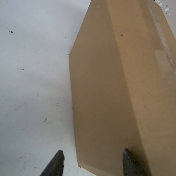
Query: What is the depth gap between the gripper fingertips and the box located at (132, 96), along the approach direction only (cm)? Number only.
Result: 2.2
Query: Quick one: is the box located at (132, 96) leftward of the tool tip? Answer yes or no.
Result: no
